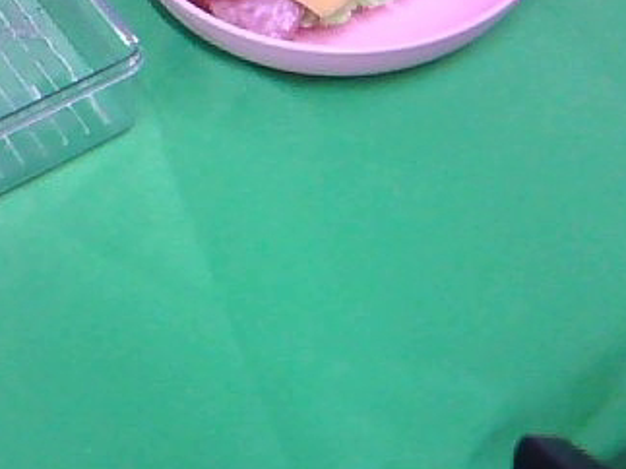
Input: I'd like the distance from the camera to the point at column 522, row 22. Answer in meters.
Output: about 0.485 meters
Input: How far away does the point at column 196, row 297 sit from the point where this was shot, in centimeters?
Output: about 38.9 centimeters
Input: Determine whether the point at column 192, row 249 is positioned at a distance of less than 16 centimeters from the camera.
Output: no
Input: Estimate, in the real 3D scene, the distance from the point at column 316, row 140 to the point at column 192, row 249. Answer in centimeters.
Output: about 8.0 centimeters
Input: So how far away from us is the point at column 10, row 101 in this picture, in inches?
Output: about 17.0 inches
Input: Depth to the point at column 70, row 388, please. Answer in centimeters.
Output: about 36.3 centimeters
